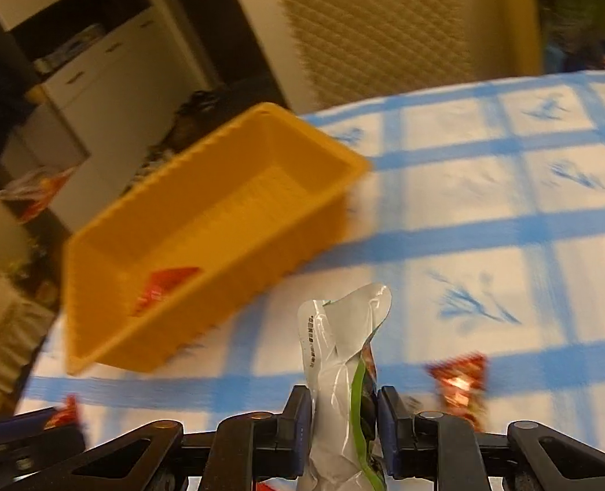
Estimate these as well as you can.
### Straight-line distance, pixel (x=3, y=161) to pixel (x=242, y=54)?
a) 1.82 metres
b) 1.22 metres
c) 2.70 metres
a

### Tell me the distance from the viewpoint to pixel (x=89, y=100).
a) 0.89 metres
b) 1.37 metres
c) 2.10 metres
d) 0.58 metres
c

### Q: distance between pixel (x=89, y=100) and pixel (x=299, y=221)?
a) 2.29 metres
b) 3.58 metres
a

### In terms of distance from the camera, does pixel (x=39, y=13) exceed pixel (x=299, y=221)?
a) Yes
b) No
a

